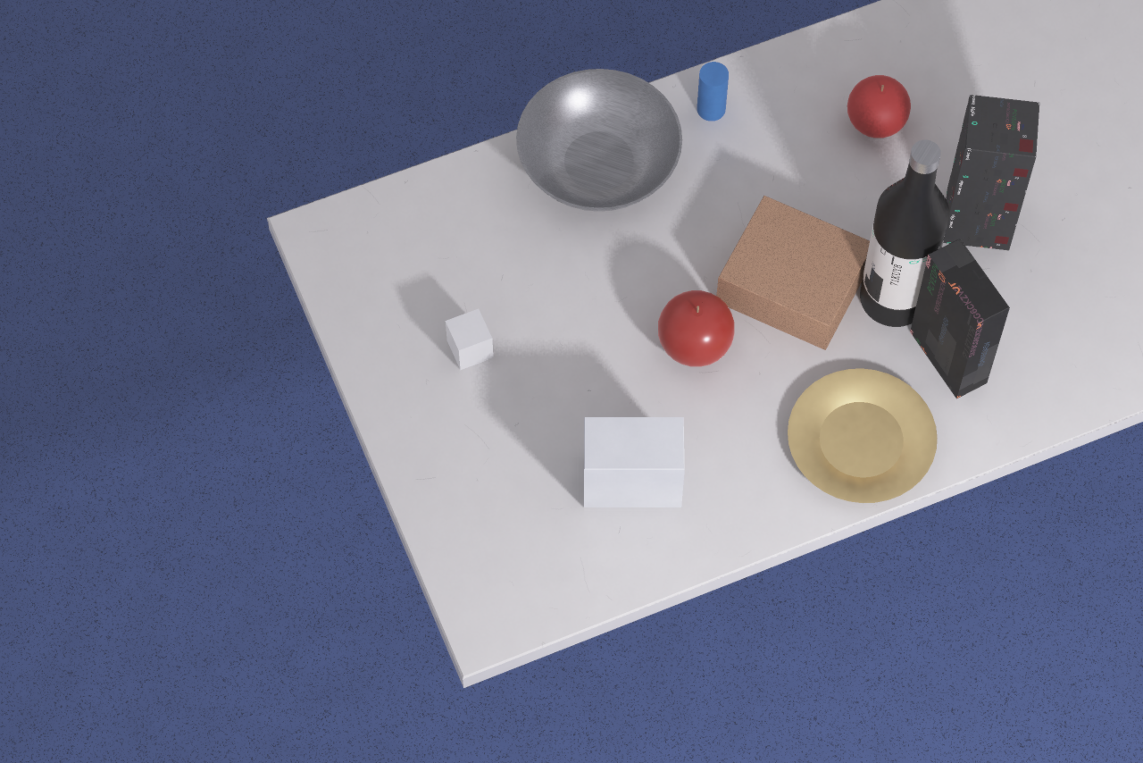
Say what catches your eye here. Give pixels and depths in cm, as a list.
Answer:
- bowl (599, 139): 303.7 cm
- cylinder (713, 91): 299.8 cm

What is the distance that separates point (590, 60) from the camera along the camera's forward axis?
387.9 centimetres

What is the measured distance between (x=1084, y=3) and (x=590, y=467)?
2.867 ft

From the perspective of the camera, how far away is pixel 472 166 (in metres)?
3.026

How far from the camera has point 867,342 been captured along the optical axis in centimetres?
292.3

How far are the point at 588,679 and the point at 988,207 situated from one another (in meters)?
0.902

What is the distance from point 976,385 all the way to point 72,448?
1.321 metres

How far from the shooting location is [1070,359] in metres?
2.913

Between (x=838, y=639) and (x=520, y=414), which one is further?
(x=838, y=639)

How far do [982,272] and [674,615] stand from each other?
884mm

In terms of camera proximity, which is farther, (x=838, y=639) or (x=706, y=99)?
(x=838, y=639)

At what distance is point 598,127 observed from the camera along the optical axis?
3044 millimetres

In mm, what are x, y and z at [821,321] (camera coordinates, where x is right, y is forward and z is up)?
(270, 2871, 65)

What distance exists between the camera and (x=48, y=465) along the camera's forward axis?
11.765 ft

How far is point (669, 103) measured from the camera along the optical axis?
3.003 metres

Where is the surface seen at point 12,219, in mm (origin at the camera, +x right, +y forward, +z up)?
(-787, 3760, 228)

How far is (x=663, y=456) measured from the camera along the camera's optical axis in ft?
9.036

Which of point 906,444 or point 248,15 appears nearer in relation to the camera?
point 906,444
